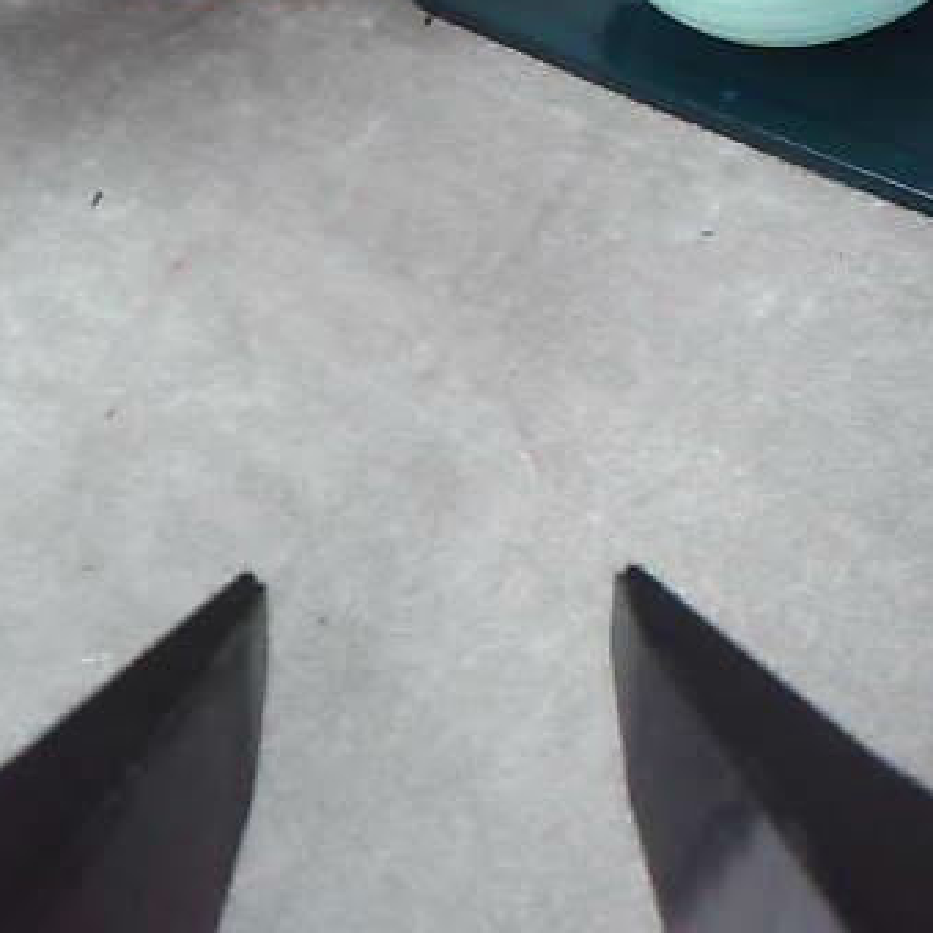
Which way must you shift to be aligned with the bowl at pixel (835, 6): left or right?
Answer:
Right.
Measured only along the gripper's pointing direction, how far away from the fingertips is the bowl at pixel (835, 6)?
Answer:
Approx. 192mm.
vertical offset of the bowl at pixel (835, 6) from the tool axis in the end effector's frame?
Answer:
Up: 34mm.
